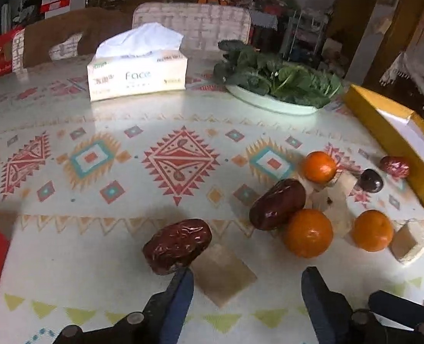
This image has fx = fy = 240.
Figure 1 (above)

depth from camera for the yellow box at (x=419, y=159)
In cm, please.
about 22.4 cm
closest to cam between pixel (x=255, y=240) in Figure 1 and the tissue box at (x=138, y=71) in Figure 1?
pixel (x=255, y=240) in Figure 1
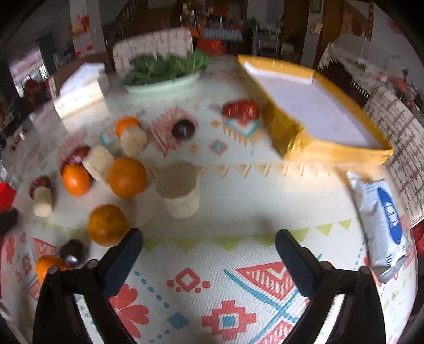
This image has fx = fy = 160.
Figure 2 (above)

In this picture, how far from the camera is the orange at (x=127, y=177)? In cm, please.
about 11.6 cm
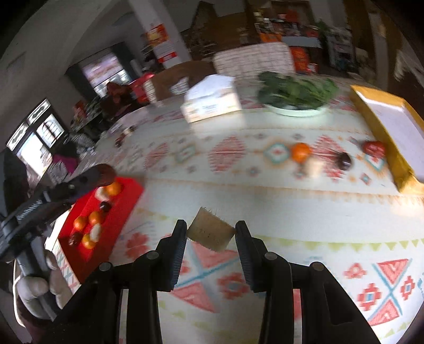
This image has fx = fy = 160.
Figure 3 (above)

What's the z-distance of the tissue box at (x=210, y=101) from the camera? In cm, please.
about 35.3 cm
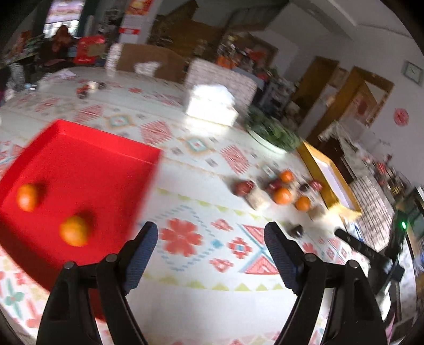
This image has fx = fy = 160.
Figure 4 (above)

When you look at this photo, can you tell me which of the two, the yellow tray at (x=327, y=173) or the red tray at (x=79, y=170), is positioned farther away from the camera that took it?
the yellow tray
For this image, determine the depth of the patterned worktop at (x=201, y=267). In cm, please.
about 17.0 cm
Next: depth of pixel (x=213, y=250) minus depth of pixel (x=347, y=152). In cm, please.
about -103.0 cm
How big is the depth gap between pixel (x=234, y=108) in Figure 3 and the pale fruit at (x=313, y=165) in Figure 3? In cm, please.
about 18.6 cm
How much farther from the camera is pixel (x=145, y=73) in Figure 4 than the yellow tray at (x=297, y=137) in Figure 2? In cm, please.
59.8 cm
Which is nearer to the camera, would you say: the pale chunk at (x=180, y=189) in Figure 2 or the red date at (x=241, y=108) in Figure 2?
the pale chunk
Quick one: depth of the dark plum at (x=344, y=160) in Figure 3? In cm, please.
about 16.4 cm
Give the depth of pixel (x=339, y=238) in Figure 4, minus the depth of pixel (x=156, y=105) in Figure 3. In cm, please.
-49.9 cm
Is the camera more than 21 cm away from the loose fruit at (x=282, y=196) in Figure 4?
yes
